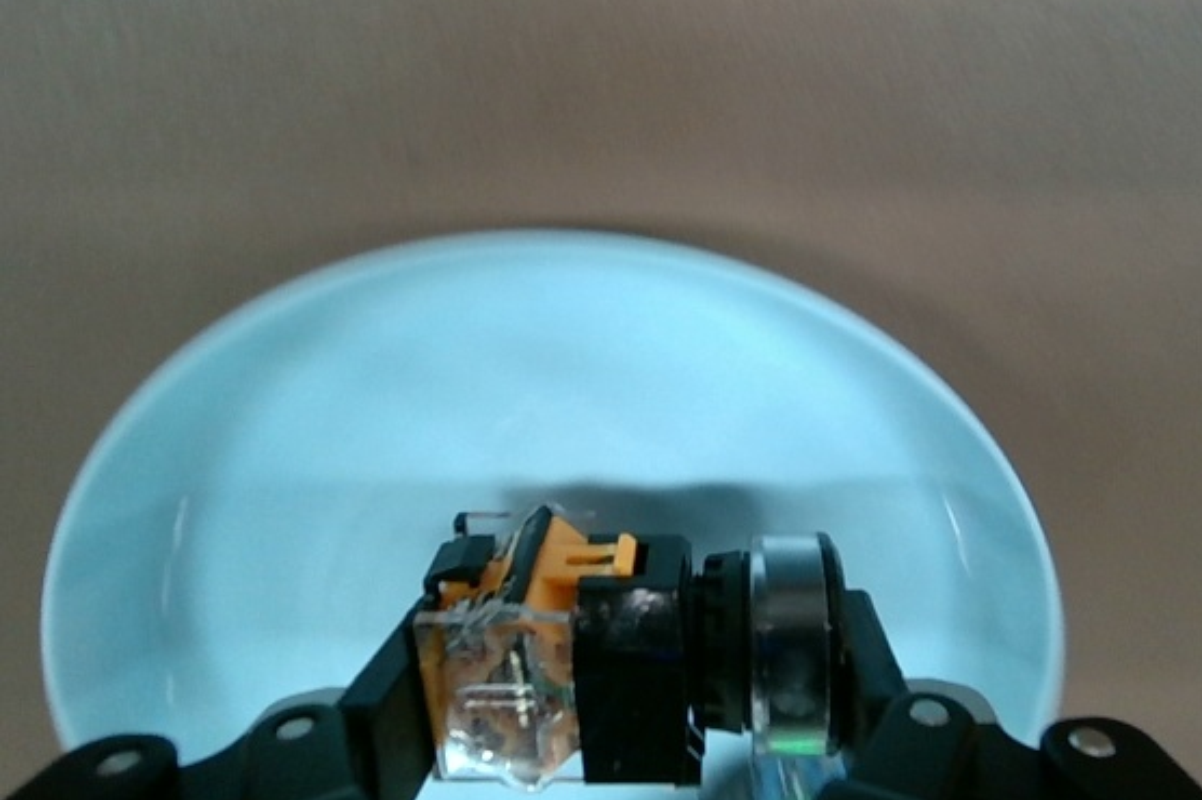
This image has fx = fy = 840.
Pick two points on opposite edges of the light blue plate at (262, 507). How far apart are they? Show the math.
True size ≈ 15.6 cm
Edge pixels: (69, 500), (1018, 481)
Size in pixels = √((1018 − 69)² + (500 − 481)²) = 949 px
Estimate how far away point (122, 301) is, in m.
0.143
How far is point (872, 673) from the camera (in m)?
0.124
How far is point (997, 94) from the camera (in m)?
0.136
